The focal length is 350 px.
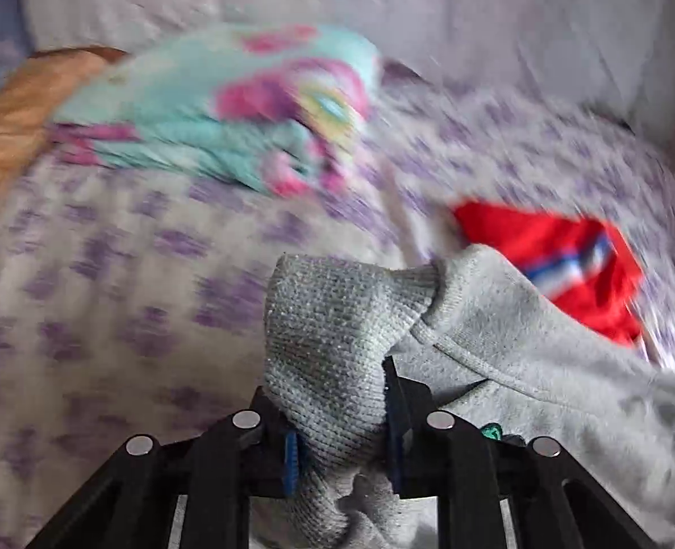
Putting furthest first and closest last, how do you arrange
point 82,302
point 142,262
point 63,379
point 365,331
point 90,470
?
point 142,262, point 82,302, point 63,379, point 90,470, point 365,331

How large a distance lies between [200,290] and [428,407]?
0.239m

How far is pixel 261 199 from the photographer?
36.4cm

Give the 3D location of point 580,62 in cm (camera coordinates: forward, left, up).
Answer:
(49.4, -50.4, 43.8)

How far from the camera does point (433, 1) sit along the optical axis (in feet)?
1.695

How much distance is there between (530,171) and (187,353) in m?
0.578

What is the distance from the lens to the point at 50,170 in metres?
0.345

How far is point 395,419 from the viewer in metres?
0.079

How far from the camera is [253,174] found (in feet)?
1.224

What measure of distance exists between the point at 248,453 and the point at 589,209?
0.640 metres

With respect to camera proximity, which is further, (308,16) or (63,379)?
(308,16)

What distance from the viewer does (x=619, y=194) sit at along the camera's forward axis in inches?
20.78

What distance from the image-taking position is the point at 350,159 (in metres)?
0.391

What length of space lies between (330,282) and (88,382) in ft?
0.715

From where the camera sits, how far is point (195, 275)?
28.6 cm

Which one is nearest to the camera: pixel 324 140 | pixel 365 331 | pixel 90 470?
pixel 365 331

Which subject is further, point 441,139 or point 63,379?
point 441,139

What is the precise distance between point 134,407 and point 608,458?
1.060 feet

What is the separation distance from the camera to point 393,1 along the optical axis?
0.530 m

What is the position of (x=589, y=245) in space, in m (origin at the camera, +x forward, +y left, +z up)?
(0.336, -0.299, 0.033)

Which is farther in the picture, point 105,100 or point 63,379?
point 105,100

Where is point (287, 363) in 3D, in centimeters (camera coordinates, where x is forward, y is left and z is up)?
(9.8, 1.4, -2.6)

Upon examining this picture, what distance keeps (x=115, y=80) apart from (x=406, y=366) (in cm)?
52.3
